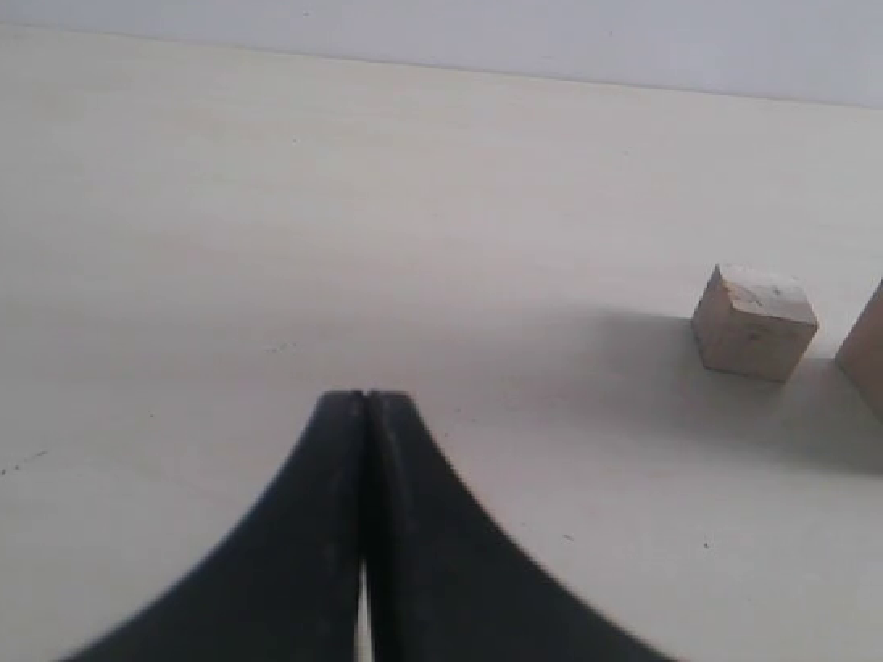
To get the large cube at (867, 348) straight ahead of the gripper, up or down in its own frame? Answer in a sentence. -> To aim directly at the large cube at (867, 348), the end effector must shift, in its own frame, down.
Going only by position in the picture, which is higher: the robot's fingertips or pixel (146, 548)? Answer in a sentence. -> In the picture, the robot's fingertips appear higher than pixel (146, 548).
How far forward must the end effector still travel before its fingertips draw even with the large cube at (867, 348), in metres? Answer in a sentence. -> To be level with the large cube at (867, 348), the gripper must still advance 0.247m.
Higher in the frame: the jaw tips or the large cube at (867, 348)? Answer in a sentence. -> The large cube at (867, 348) is higher in the frame.
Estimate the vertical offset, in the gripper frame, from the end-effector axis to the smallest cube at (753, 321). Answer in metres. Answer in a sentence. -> The gripper's vertical error to the smallest cube at (753, 321), expressed in its own frame, is 0.097m down.
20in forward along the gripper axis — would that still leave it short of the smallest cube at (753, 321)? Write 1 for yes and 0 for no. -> 0
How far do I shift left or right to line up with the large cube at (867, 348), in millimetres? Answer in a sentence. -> The off-center distance of the large cube at (867, 348) from the gripper centerline is 244mm right.
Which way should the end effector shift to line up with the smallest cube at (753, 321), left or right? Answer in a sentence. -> The side of the gripper that the smallest cube at (753, 321) is on is the right.
